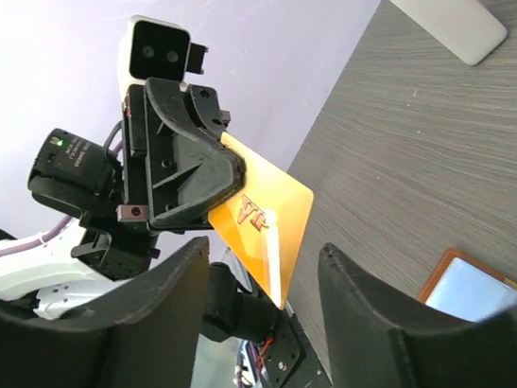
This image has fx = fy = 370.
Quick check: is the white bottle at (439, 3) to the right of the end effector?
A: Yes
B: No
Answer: A
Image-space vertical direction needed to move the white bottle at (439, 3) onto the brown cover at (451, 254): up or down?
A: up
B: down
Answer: B
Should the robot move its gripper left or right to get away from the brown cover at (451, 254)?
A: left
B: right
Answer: A
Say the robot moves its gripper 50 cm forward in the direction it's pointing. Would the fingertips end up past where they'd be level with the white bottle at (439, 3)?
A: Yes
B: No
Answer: A
